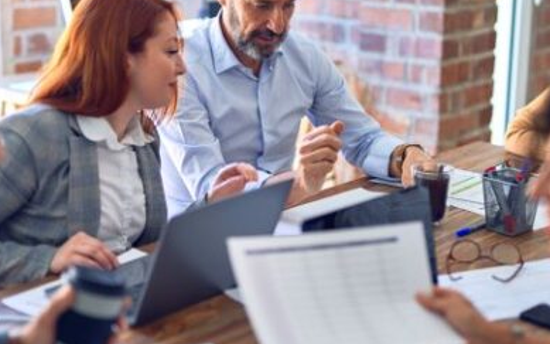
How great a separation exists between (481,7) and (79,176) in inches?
75.9

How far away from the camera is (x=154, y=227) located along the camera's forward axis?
205 cm

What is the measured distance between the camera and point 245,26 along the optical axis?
2490 millimetres

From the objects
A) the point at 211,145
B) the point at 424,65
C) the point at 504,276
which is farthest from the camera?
the point at 424,65

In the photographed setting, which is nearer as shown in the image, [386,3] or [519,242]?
[519,242]

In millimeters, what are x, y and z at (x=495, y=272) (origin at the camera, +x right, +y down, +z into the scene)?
(378, 172, 1805)

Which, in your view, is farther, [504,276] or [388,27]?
[388,27]

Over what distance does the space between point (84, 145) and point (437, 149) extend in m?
1.72

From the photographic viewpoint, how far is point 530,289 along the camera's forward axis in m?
1.73

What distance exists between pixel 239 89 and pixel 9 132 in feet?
2.59

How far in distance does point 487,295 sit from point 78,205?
0.75m

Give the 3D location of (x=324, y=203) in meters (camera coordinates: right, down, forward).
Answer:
(0.10, 0.06, 2.05)

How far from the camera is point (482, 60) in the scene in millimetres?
3541

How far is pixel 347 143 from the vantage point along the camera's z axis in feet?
8.60

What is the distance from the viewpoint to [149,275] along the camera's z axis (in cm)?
148

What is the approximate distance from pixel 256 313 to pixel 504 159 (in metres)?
1.39

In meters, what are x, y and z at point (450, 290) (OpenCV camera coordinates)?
(0.24, 0.16, 1.45)

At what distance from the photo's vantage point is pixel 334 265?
1362 mm

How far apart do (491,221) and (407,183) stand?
0.29 metres

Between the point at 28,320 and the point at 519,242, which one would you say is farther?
the point at 519,242

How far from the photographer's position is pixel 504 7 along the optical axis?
3982 millimetres

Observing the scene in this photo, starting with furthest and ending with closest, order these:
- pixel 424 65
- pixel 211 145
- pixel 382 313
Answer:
1. pixel 424 65
2. pixel 211 145
3. pixel 382 313

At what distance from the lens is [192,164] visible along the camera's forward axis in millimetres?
2394
